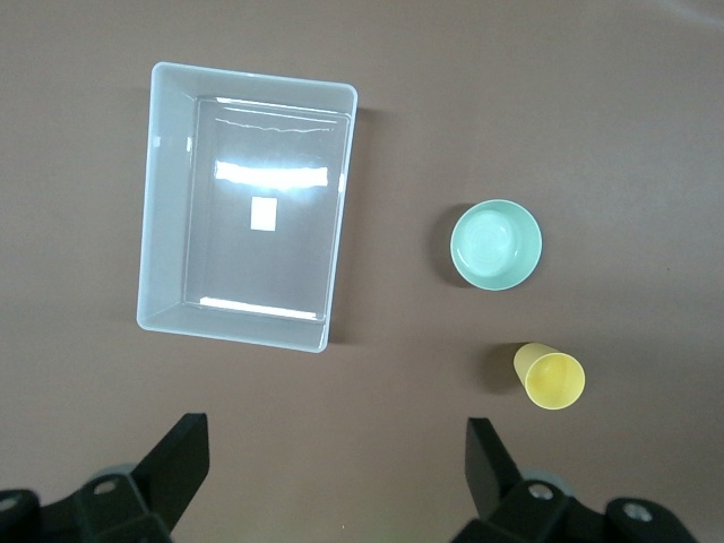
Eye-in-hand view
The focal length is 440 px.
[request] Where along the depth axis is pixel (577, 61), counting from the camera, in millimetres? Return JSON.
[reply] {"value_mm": 589}
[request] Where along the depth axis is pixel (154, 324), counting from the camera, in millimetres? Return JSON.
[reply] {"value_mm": 560}
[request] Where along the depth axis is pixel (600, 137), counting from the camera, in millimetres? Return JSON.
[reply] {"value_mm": 601}
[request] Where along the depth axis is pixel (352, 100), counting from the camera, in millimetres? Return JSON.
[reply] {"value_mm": 528}
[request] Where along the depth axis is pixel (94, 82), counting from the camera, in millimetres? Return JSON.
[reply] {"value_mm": 606}
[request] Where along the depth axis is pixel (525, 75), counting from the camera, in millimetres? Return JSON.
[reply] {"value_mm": 592}
